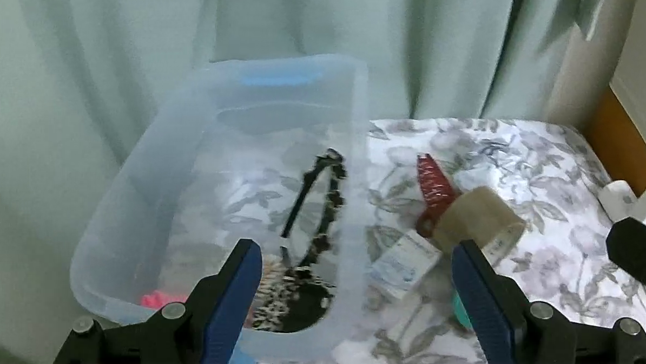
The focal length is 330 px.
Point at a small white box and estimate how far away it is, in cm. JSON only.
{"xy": [405, 266], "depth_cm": 30.9}
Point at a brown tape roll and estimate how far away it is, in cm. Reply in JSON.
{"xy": [479, 225], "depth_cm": 28.0}
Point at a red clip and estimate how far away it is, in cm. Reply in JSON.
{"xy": [432, 184], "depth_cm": 35.3}
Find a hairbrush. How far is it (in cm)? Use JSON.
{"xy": [297, 299], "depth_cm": 27.4}
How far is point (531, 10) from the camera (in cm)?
34.1
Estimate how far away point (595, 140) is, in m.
0.45
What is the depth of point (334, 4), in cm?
35.2
